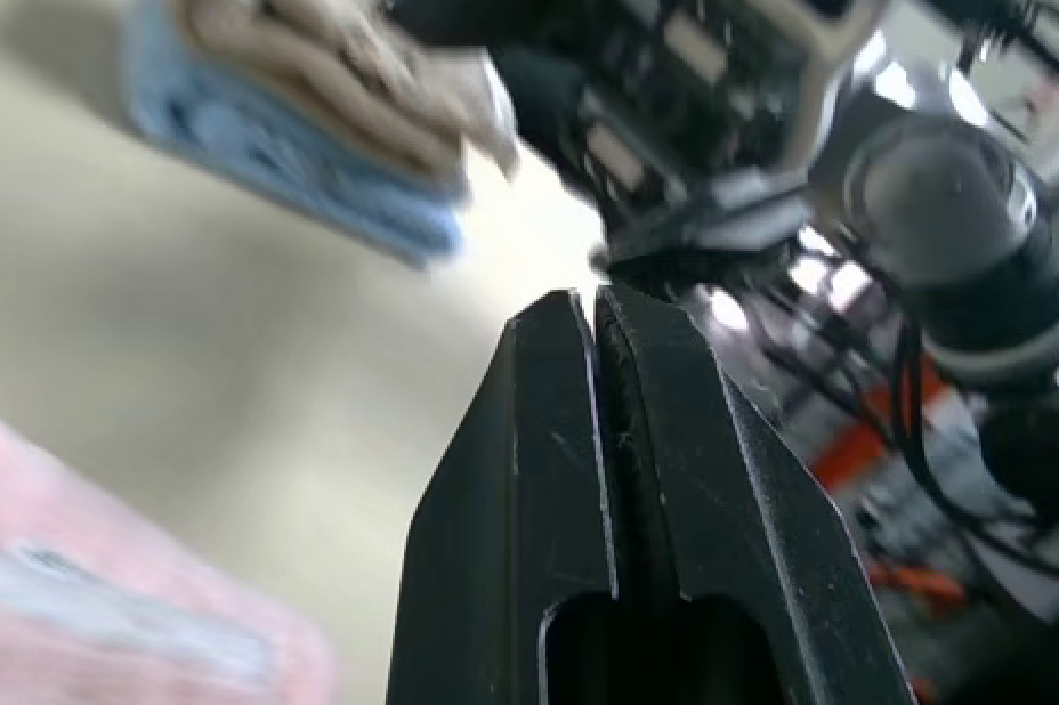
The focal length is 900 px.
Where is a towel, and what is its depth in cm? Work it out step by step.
Location: (208, 112)
Opposite edges: (123, 44), (452, 250)
Apparent size = sqrt((452 - 123)^2 + (250 - 44)^2) = 388 px
True size ≈ 16.5 cm
Depth = focal length * true size / apparent size = 900 * 16.5 / 388 = 38.3 cm
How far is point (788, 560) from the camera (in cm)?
6.1
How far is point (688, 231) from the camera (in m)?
0.184
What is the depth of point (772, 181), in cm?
21.9
